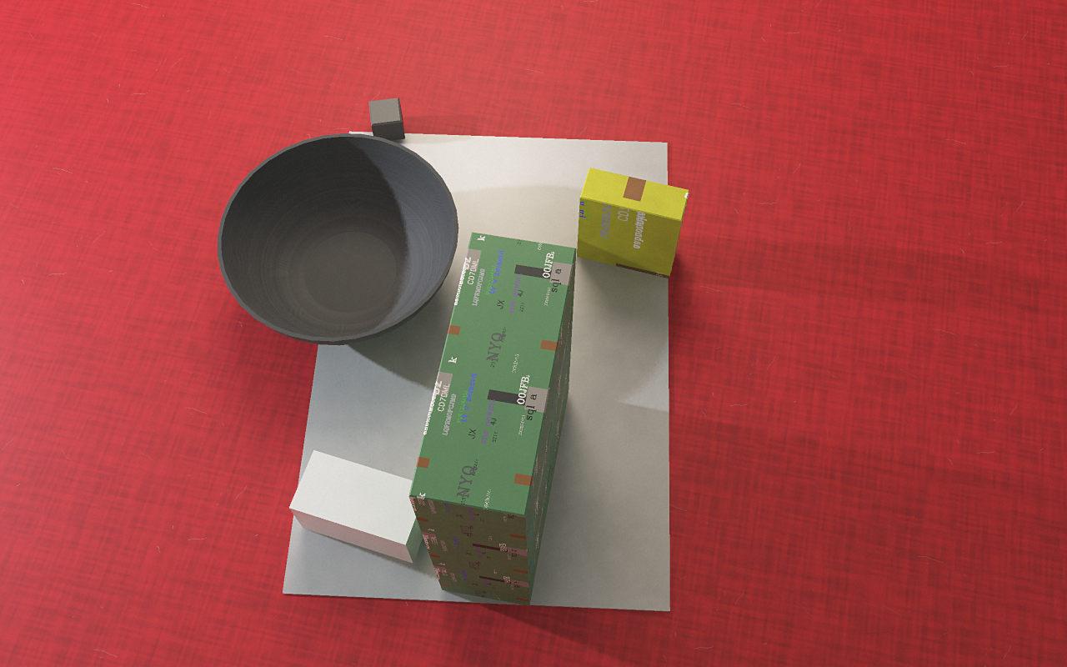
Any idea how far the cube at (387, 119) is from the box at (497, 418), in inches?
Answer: 15.6in
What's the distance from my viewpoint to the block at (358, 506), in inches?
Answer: 29.2in
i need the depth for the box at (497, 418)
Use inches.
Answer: 23.3in
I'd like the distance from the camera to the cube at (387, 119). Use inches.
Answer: 35.8in
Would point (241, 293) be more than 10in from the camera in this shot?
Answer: Yes
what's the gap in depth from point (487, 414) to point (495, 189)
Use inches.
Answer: 12.4in
